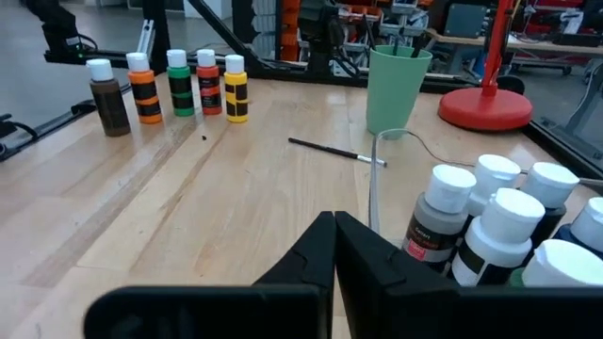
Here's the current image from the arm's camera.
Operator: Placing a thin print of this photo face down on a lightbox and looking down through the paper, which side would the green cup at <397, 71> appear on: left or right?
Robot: left
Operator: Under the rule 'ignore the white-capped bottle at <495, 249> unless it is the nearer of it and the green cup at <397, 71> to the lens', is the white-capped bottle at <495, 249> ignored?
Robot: no
